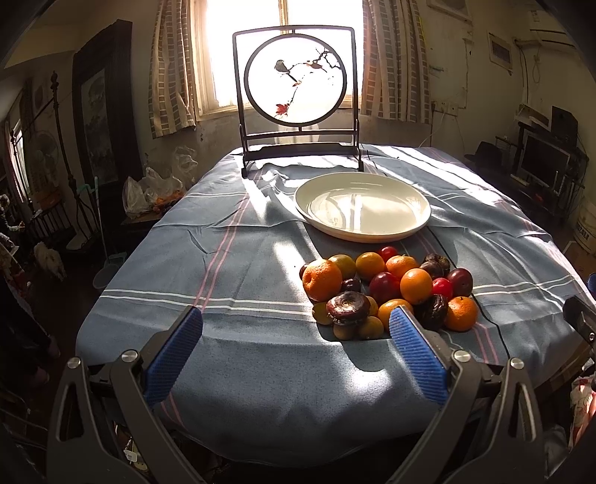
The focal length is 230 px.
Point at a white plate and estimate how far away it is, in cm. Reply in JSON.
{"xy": [348, 205], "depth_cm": 42.6}
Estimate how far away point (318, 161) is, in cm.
70.0
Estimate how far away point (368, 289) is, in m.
0.267
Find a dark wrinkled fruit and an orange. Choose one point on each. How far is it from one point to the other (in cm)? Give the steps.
Dark wrinkled fruit: pixel (431, 313), depth ≈ 19.0 cm
Orange: pixel (321, 278), depth ≈ 22.9 cm
Gap in the image plane ≈ 11.3 cm
Depth gap = 22.9 - 19.0 = 3.9 cm
Total distance = sqrt(gap in the image plane^2 + depth gap^2) = sqrt(11.3^2 + 3.9^2) = 12.0 cm
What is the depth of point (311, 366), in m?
0.181
